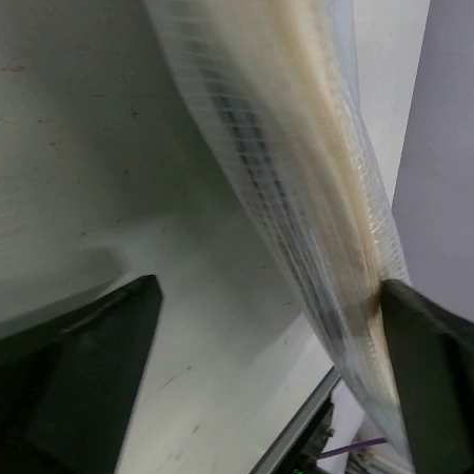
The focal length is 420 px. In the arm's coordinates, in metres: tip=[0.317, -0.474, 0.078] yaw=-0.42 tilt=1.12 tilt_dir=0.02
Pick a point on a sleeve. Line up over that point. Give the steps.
Sleeve: at (291, 161)
Spot straight below the gripper: (267, 285)
Gap right in the image ≈ -0.002 m
Gap up in the image ≈ 0.048 m
Image right, in the arm's axes = (cos(yaw), sin(yaw)) = (cos(-0.42), sin(-0.42)) = (0.913, -0.408)
Image up, in the arm's axes = (-sin(yaw), cos(yaw)) = (0.408, 0.913)
Move = gap right · image right + gap up · image up = -0.002 · (0.913, -0.408) + 0.048 · (0.408, 0.913) = (0.018, 0.045) m
New position = tip + move = (0.317, -0.474) + (0.018, 0.045) = (0.335, -0.429) m
Distance to move = √(0.018² + 0.045²) = 0.048 m
Lined up already (within 0.02 m)? 0.048 ≥ 0.02, so no
